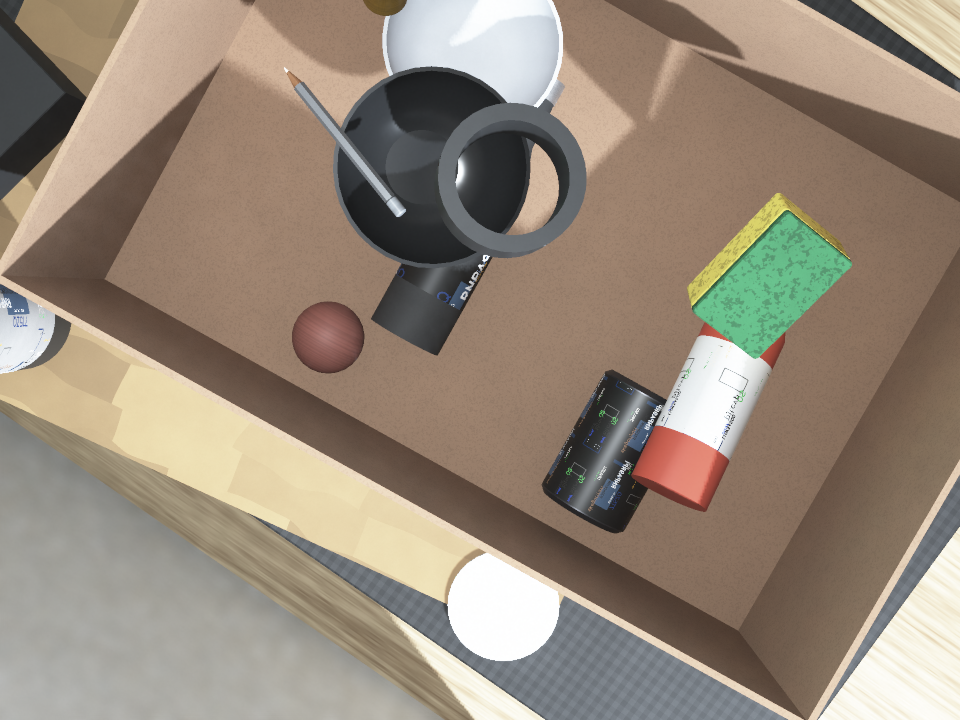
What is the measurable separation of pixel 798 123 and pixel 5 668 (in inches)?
34.26

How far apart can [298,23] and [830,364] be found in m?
0.509

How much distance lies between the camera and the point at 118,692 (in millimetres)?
1275

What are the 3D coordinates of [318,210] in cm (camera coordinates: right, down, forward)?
(-13.0, -12.1, 100.3)

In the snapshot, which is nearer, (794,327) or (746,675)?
(746,675)

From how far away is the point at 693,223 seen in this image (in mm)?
1003

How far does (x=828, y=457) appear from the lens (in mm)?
1013

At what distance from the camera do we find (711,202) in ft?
3.288

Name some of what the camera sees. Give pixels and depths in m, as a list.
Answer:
- coaster (501,609): 1.019 m
- sponge (767,276): 0.837 m

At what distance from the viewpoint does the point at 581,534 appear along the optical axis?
101.7 cm

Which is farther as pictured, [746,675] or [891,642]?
[891,642]

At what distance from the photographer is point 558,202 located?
2.829 feet

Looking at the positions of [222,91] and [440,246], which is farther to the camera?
[222,91]

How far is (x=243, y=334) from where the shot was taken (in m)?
1.008

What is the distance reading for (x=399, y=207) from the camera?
83.8 cm

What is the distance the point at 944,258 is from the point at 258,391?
0.555 meters

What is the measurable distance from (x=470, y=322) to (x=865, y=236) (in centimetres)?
32.6

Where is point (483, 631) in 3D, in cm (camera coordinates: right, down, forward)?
(0.3, 22.3, 102.0)
